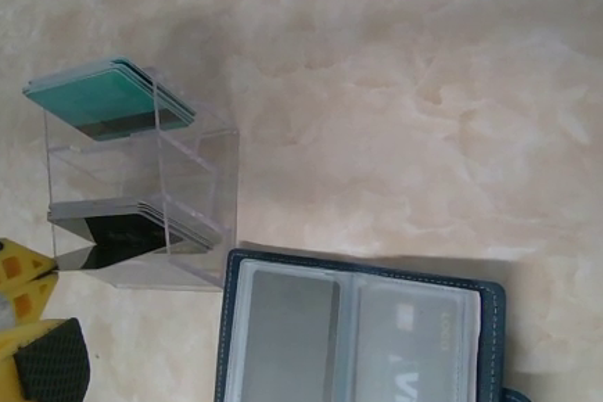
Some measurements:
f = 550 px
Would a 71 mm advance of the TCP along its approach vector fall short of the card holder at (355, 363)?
yep
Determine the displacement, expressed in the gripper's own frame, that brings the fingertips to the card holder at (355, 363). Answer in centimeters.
right: 0.3, down: 12.9, forward: 11.2
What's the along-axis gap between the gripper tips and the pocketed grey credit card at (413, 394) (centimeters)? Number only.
9.3
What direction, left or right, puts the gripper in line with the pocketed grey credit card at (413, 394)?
right
